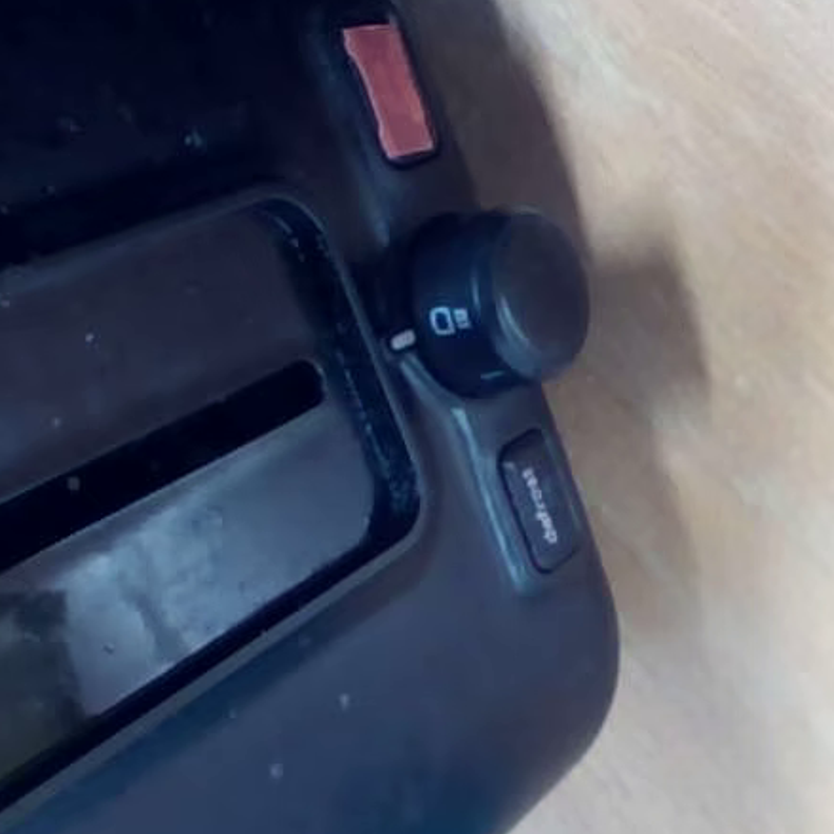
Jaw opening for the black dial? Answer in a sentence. From the image, the width of the black dial is estimated at 3.6 cm.
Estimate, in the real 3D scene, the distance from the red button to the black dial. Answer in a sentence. The red button and the black dial are 5.3 cm apart.
